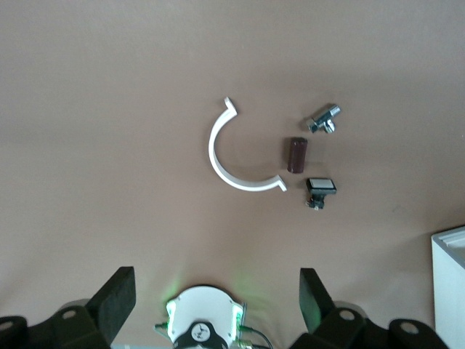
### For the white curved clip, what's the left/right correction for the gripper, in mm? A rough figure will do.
38 millimeters right

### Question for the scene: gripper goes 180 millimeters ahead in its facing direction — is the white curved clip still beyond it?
yes

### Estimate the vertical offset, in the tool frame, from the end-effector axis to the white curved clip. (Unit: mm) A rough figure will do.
14 millimeters up

